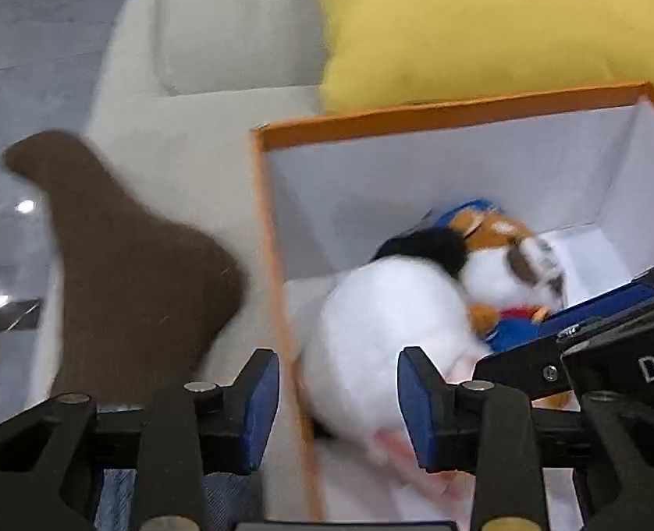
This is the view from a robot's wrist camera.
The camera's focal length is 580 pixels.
the brown sock at (129, 265) camera range: 12.5 inches.
viewer distance to the beige sofa at (215, 15): 20.6 inches.
the spot at pixel (283, 143) depth (from camera): 10.0 inches.
the spot at pixel (372, 238) z distance from camera: 11.9 inches.
the brown sock at (129, 265) ↔ the spot at pixel (26, 123) distance: 39.6 inches.
the spot at pixel (631, 119) vs the spot at pixel (26, 123) nearer: The spot at pixel (631, 119).
